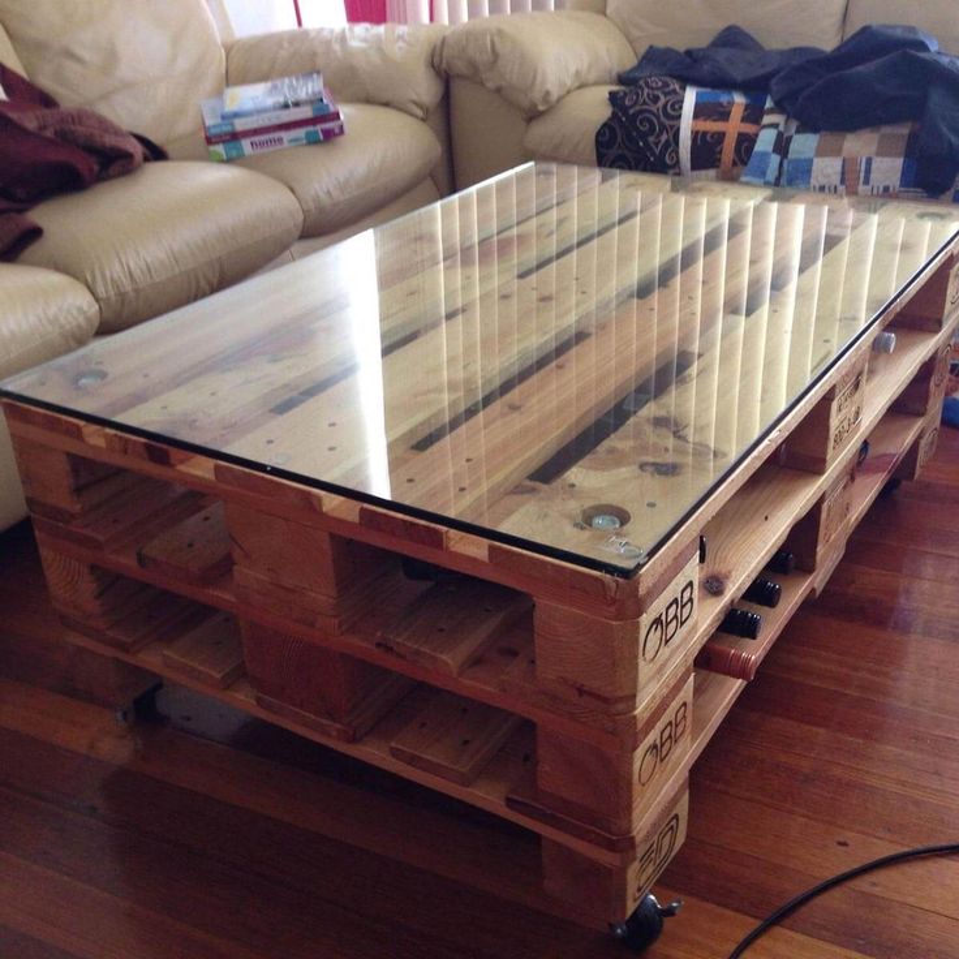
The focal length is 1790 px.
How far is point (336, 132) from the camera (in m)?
3.934
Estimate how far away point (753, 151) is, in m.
3.863
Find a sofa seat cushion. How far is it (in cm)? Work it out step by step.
Pixel: (163, 235)
Endpoints: (17, 261), (301, 214)
Size in pixels = √((301 - 17)² + (261 - 214)²) = 288 px
Actual size ≈ 56.1 cm
Distance = focal length × actual size / size in pixels = 1790 × 56.1 / 288 = 348.7 cm
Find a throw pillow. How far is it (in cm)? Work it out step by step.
Pixel: (680, 129)
Endpoints: (597, 132), (758, 129)
Size in pixels = √((758 - 597)² + (132 - 129)²) = 161 px
Actual size ≈ 35.7 cm
Distance = focal length × actual size / size in pixels = 1790 × 35.7 / 161 = 396.9 cm
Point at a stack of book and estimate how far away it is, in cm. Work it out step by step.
Pixel: (269, 116)
Endpoints: (203, 129), (335, 106)
Size in pixels = √((335 - 203)² + (129 - 106)²) = 134 px
Actual size ≈ 29.2 cm
Distance = focal length × actual size / size in pixels = 1790 × 29.2 / 134 = 390.1 cm
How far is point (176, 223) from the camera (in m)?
3.480
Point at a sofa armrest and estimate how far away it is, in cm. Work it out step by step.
Pixel: (349, 63)
Endpoints: (227, 52), (435, 71)
Size in pixels = √((435 - 227)² + (71 - 52)²) = 209 px
Actual size ≈ 49.0 cm
Distance = focal length × actual size / size in pixels = 1790 × 49.0 / 209 = 419.7 cm
